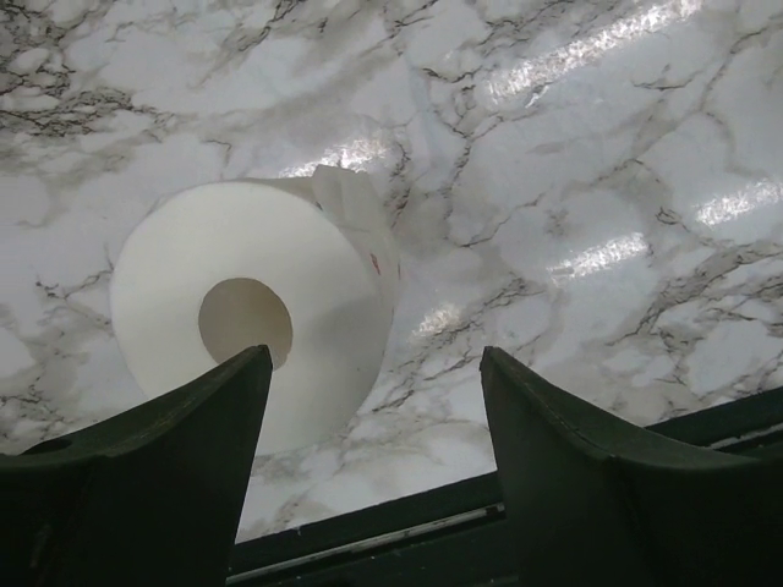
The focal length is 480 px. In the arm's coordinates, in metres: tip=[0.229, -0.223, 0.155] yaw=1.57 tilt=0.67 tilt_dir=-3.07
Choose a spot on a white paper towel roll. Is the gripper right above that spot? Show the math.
White paper towel roll: at (282, 263)
Where the gripper would land: (381, 334)
Offset right in the picture ≈ -0.036 m
Offset up in the picture ≈ 0.027 m
Picture right, in the arm's axes = (cos(yaw), sin(yaw)) = (cos(1.57), sin(1.57)) = (0.001, 1.000)
Picture up, in the arm's axes = (-sin(yaw), cos(yaw)) = (-1.000, 0.001)
Move = offset right · picture right + offset up · picture up = -0.036 · (0.001, 1.000) + 0.027 · (-1.000, 0.001) = (-0.027, -0.036) m
New position = tip + move = (0.229, -0.223) + (-0.027, -0.036) = (0.202, -0.259) m
Length of the move = √((-0.027)² + (-0.036)²) = 0.045 m
Lined up (within 0.02 m)? 0.045 ≥ 0.02, so no
